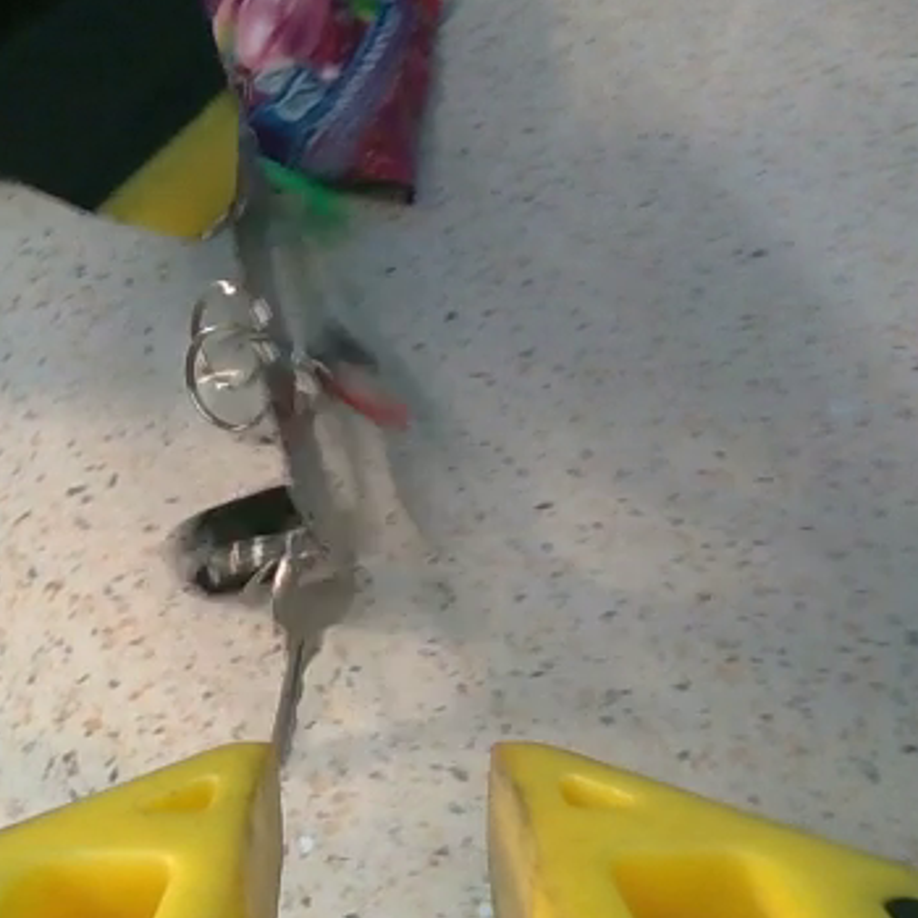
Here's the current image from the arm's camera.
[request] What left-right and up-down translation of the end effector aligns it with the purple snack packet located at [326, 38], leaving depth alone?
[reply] Left: 1.8 cm, up: 3.0 cm
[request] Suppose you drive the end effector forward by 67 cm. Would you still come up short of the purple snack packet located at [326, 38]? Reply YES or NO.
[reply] NO
